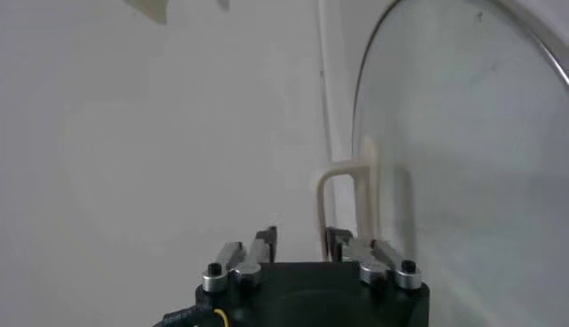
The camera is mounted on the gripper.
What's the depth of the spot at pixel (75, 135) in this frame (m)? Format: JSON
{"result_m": 0.534}
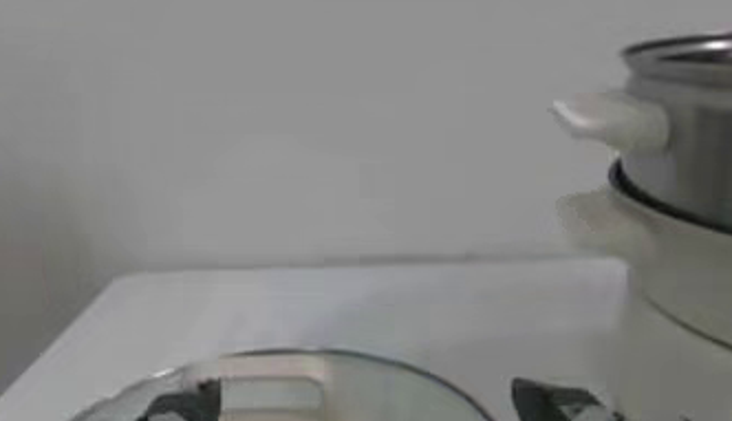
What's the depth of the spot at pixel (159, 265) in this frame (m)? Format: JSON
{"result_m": 0.750}
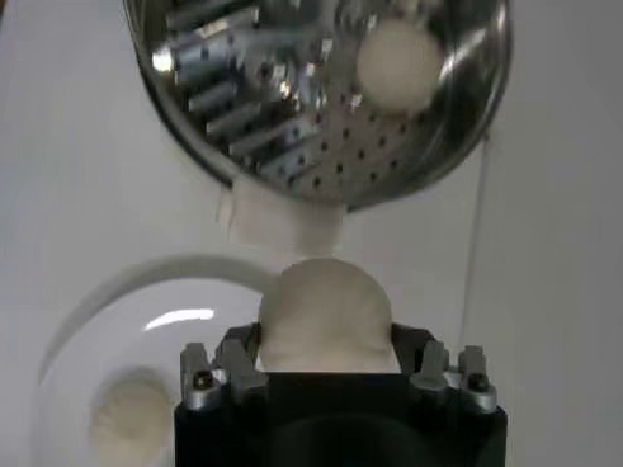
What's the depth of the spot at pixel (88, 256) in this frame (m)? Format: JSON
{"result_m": 0.441}
